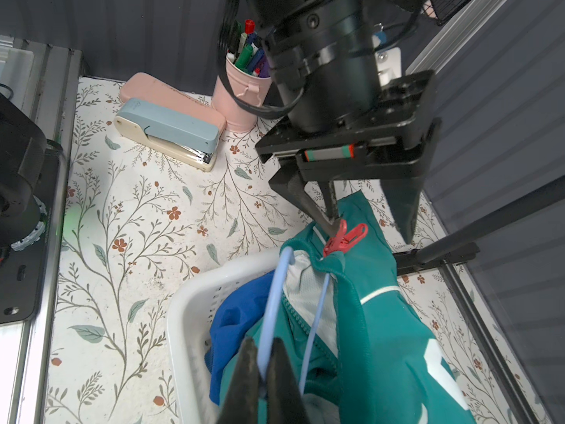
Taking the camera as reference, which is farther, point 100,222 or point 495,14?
point 495,14

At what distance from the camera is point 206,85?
538 millimetres

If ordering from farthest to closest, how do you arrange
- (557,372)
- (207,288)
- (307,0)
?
(557,372) → (207,288) → (307,0)

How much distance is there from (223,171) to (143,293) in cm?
20.9

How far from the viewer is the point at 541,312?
0.52 metres

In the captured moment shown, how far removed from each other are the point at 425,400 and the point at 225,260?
250 millimetres

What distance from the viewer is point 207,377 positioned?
234 millimetres

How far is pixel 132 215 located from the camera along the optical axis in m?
0.33

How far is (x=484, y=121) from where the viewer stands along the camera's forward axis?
581 millimetres

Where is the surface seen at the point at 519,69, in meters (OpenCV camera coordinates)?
(0.452, -0.256, 0.526)

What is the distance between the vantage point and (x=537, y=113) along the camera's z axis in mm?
509

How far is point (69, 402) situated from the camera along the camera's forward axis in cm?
23.3

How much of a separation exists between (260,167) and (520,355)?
2.006 ft

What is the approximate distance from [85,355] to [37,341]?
4.4 cm

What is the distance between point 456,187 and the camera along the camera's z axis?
635 millimetres

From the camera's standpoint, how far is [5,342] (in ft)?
0.75

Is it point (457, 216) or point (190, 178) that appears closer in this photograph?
point (190, 178)

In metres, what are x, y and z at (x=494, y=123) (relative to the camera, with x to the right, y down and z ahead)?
(0.435, -0.171, 0.566)

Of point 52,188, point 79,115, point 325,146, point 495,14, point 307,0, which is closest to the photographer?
point 307,0

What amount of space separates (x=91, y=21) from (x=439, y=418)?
62.6 centimetres

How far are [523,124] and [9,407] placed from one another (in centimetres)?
82.3

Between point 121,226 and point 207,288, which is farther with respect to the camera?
point 121,226

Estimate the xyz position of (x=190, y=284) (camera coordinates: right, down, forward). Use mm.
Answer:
(-82, 59, 227)
